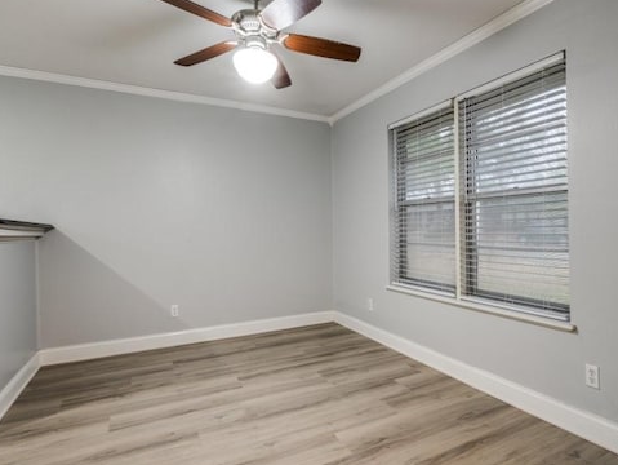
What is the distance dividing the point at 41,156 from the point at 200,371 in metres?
2.22

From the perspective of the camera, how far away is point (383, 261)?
139 inches

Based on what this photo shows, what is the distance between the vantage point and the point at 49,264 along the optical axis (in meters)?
3.33

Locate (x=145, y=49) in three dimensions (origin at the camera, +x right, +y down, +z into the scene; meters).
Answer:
(-1.19, -1.34, 2.85)

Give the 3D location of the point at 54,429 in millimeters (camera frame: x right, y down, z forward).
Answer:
(-1409, 1101, 2214)

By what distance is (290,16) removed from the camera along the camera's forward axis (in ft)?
6.05

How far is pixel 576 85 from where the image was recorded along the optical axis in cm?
189

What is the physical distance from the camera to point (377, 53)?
2823 millimetres

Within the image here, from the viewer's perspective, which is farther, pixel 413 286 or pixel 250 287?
pixel 250 287

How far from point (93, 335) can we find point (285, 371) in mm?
1792

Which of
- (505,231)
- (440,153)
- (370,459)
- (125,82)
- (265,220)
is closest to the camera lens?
(370,459)

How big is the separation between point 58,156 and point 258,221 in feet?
5.94

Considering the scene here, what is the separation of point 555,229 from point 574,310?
0.46 m

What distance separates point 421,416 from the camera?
2.15 meters

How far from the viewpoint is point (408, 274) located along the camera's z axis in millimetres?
3337

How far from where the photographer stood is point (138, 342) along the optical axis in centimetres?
358

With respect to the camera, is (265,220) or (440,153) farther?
(265,220)

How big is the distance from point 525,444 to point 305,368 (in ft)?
5.30

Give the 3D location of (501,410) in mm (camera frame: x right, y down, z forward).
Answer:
(1171, 1075, 2175)

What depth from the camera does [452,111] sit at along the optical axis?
274 centimetres

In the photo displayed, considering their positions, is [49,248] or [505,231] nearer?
[505,231]

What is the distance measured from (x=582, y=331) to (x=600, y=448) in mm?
563

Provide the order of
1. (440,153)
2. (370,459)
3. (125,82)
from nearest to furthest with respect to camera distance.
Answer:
1. (370,459)
2. (440,153)
3. (125,82)
